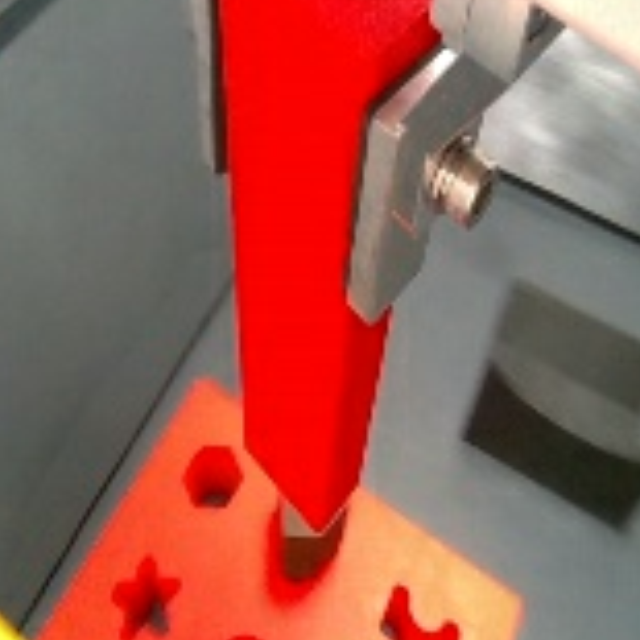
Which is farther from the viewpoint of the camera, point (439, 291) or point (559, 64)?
point (559, 64)

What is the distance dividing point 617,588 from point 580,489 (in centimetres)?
5.3

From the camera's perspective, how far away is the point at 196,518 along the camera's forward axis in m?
0.392

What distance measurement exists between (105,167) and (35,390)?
0.437 ft

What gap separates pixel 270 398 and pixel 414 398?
0.313 meters

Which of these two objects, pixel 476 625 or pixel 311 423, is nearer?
pixel 311 423

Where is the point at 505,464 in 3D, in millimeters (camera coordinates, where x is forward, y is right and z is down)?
(487, 136, 80)

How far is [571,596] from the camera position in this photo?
0.444 m

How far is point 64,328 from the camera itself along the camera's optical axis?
1.407 feet

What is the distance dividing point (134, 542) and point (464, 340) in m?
0.293

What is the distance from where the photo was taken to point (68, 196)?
1.443ft

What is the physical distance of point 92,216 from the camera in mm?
452

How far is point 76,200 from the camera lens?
1.456 feet

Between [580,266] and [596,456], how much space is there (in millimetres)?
189

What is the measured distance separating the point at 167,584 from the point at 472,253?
0.349 meters

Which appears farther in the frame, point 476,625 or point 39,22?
point 39,22

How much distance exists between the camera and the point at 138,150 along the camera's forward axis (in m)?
0.484

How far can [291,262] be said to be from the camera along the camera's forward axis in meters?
0.169

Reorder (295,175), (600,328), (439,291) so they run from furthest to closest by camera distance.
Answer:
(439,291) > (600,328) > (295,175)

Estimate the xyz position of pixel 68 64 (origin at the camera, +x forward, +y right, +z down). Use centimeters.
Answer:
(44.7, -17.9, -13.7)

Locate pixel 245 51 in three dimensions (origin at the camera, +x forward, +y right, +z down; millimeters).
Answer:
(140, -16, -44)

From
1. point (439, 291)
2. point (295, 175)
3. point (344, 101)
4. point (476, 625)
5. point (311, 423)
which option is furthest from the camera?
point (439, 291)

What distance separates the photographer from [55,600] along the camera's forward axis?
0.407 metres
